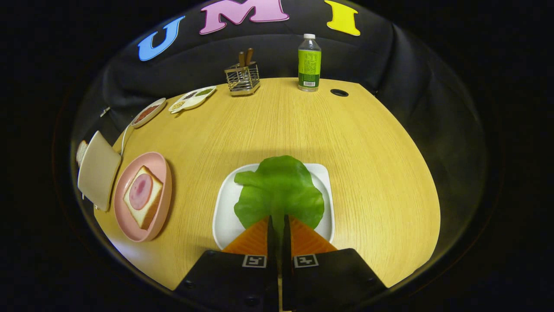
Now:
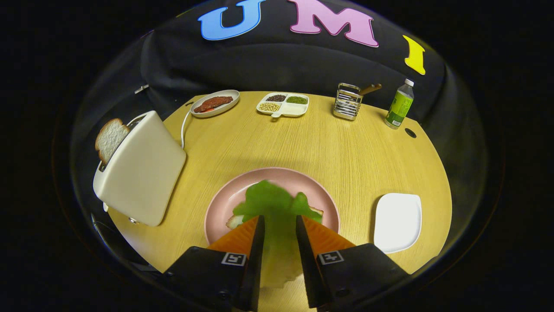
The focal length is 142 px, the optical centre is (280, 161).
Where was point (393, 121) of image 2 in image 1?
[304, 82]
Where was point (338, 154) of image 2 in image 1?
[210, 130]
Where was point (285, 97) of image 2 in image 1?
[196, 92]
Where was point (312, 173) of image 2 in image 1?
[178, 152]
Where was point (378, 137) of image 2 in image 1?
[276, 103]
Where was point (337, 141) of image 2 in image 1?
[217, 118]
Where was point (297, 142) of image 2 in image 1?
[182, 129]
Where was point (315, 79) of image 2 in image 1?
hidden
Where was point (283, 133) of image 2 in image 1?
[177, 124]
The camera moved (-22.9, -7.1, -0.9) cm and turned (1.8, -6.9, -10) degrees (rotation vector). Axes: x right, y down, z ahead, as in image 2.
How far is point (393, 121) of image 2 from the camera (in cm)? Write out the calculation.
Same point in image 1: (304, 82)
Lens distortion: too large to triangulate
Depth ≈ 35.1 cm
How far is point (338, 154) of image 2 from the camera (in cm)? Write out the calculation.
Same point in image 1: (210, 130)
Lens distortion: too large to triangulate
Depth ≈ 29.4 cm
